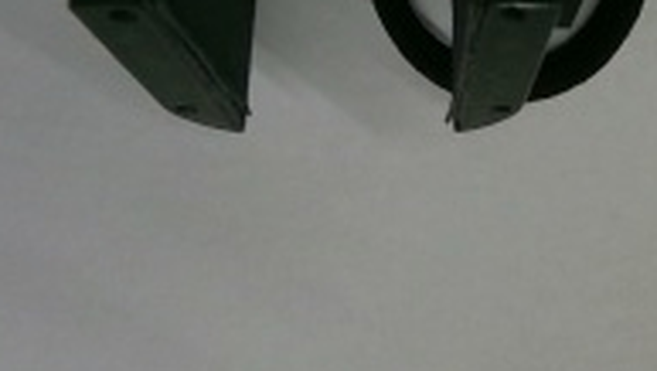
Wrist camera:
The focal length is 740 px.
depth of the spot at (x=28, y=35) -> about 12 centimetres
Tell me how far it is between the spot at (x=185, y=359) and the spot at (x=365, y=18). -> about 8 centimetres
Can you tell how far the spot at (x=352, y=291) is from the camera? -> about 14 centimetres
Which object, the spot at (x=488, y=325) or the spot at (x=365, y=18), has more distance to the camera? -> the spot at (x=488, y=325)
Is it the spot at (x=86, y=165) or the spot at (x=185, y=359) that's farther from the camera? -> the spot at (x=185, y=359)
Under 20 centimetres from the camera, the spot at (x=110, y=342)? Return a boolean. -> true
